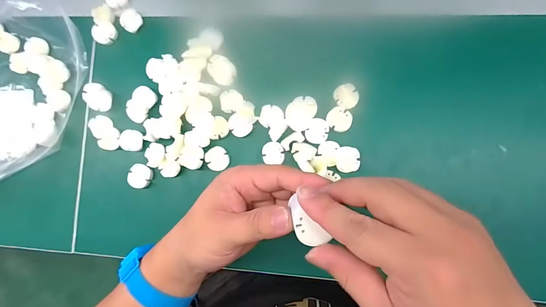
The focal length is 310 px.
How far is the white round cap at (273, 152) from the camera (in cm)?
35.1
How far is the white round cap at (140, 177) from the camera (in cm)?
36.7
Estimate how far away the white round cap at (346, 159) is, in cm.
33.7
